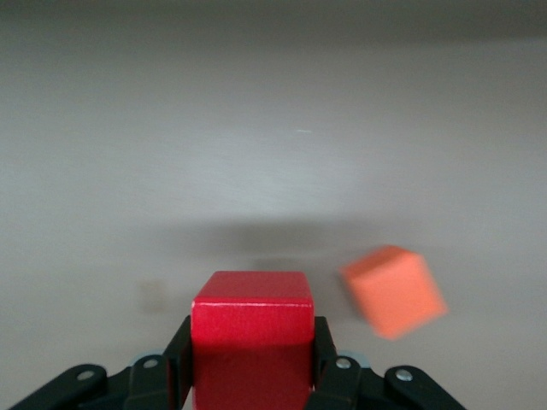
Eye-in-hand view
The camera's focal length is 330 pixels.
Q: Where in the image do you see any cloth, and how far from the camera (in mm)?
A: Not in this picture
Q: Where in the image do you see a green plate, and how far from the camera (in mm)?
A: Not in this picture
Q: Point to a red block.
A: (252, 337)
